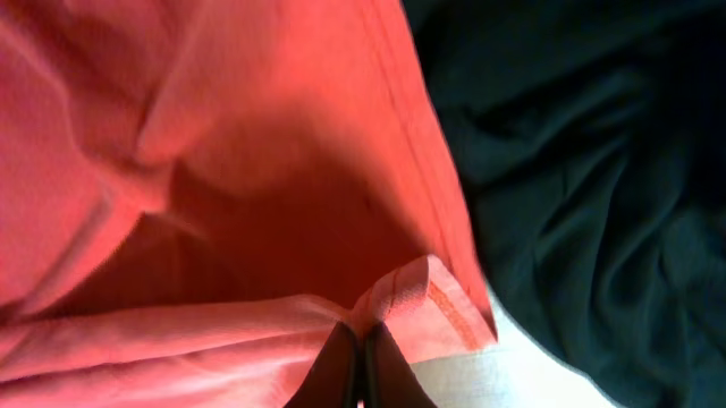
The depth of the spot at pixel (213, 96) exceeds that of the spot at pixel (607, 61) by 32 millimetres.
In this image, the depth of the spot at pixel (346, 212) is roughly 175 millimetres.
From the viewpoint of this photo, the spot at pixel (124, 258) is 197 millimetres away.
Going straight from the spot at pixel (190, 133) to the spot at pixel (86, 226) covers 79 millimetres.
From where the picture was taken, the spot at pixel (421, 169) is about 158 millimetres away.
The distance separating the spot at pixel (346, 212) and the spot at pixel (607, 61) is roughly 120 millimetres.
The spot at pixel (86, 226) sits 191 millimetres from the camera.
